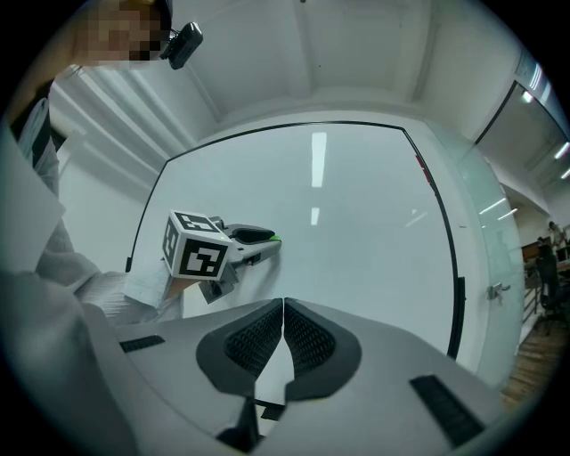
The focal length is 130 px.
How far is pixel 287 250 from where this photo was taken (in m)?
0.303

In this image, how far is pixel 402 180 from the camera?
29.9 cm

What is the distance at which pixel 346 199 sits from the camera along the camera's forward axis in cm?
31.4

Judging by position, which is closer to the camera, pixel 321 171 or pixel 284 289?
pixel 284 289

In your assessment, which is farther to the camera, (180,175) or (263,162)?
(180,175)

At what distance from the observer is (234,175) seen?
412 mm

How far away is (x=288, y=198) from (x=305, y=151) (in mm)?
180

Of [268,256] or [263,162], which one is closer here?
[268,256]

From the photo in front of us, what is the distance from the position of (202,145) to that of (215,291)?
0.680 meters

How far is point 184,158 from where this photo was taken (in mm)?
545

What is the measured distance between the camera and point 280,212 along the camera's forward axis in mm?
337

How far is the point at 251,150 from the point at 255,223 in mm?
291

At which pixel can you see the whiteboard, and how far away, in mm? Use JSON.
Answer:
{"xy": [356, 223], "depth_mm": 292}

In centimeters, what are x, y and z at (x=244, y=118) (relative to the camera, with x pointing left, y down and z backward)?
(53.5, -153.5, -146.0)

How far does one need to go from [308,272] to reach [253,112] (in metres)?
2.130

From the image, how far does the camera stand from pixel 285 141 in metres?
0.422

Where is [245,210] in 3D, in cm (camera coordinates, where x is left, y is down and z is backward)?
(10.7, -5.8, -36.0)

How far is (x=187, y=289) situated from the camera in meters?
0.321
